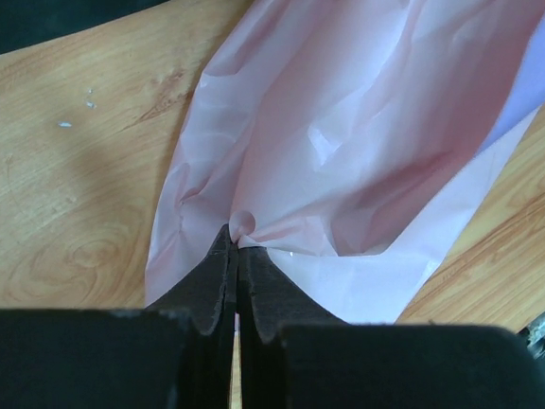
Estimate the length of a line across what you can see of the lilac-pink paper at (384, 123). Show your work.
Real span: about 11.1 cm
Edge pixels: (246, 12), (481, 201)
Apparent span = sqrt((481 - 246)^2 + (201 - 12)^2) = 302 px
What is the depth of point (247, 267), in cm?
10.1
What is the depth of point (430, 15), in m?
0.125
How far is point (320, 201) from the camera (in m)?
0.130
